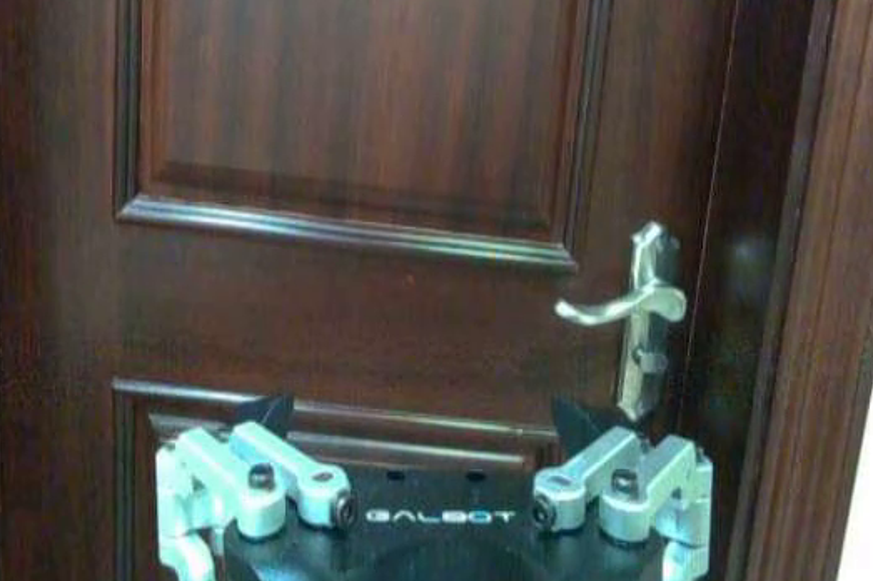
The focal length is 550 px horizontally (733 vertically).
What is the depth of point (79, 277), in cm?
52.7
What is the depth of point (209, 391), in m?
0.542
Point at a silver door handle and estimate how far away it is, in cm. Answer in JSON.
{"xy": [658, 298], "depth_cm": 48.9}
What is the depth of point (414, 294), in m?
0.530
